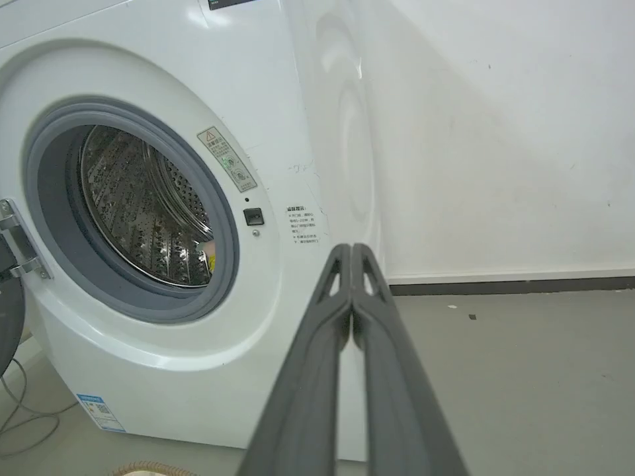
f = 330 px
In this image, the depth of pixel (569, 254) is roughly 79.7 cm.
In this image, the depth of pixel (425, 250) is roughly 90.2 cm.
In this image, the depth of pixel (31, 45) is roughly 37.6 cm.
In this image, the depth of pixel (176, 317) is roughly 53.2 cm.
